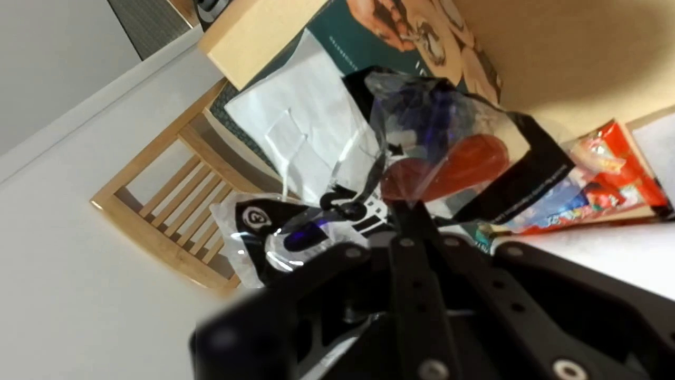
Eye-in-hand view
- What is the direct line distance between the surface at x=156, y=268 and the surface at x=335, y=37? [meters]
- Around 1.123 m.
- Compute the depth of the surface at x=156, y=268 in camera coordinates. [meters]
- Around 1.174 m.
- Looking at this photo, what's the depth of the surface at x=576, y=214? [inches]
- Around 20.6 in.
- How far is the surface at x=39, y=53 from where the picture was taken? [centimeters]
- Around 137.9 cm.
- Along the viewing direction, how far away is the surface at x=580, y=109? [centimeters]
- Around 46.9 cm.
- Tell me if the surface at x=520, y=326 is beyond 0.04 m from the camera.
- Yes.
